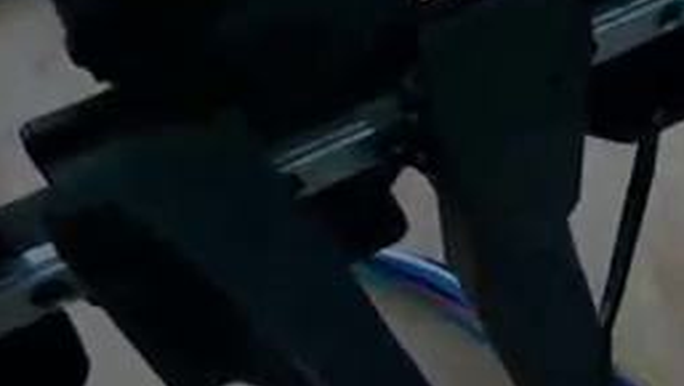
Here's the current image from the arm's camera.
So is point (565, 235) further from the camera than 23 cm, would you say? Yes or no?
No.
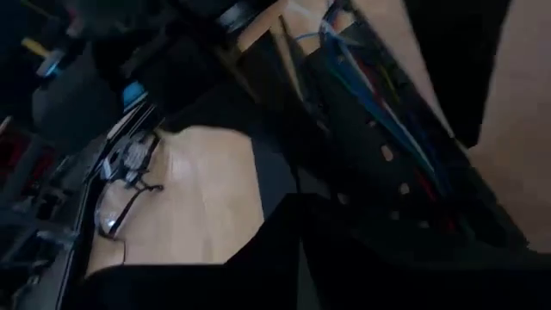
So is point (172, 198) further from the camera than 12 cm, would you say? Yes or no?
Yes.
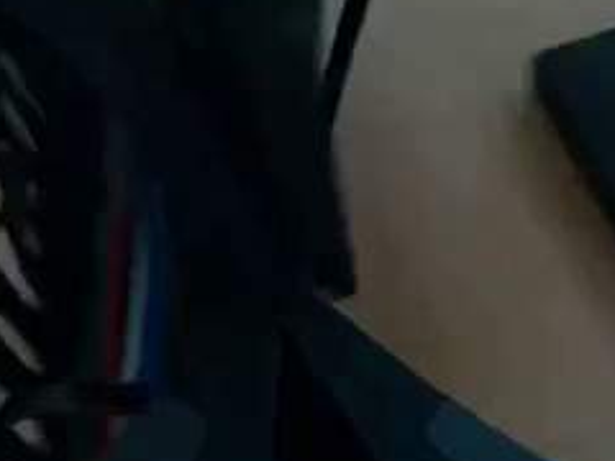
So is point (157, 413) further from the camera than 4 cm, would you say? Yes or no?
Yes.
